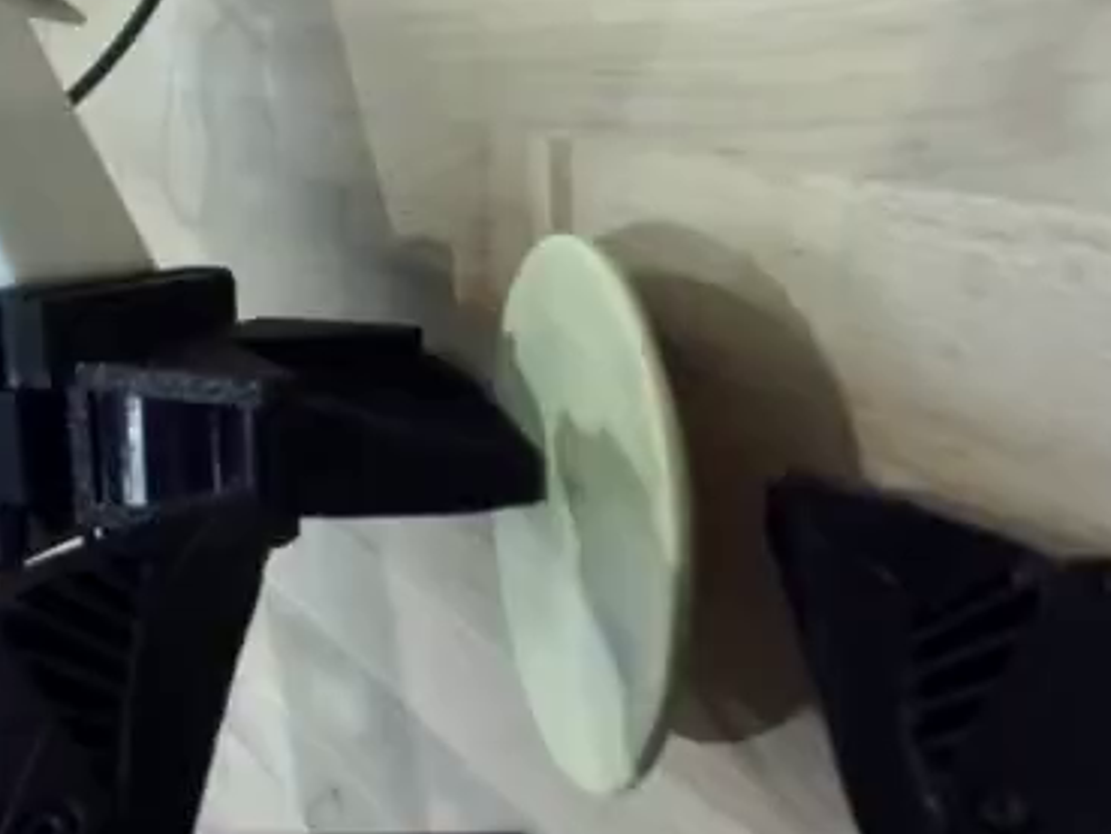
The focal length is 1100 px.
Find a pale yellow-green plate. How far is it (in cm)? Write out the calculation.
Pixel: (594, 549)
Endpoints: (589, 244), (598, 789)
Apparent span = √((598 − 589)² + (789 − 244)²) = 545 px
Actual span ≈ 10.7 cm
Depth = focal length × actual span ÷ apparent span = 1100 × 10.7 ÷ 545 = 21.6 cm
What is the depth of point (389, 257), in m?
0.322
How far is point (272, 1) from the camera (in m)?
0.359
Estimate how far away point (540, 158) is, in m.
0.260
